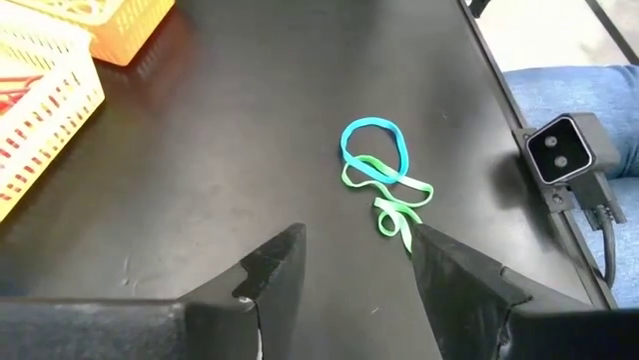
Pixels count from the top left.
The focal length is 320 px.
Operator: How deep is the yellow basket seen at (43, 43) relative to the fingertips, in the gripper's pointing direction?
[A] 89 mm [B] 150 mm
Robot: B
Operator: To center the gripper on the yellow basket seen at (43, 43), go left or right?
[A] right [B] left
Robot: B
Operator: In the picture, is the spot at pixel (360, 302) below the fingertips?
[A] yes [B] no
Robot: A
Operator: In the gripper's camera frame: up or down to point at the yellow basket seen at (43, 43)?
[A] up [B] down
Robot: A
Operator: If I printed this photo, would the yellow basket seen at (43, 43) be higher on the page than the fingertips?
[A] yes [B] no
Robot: A
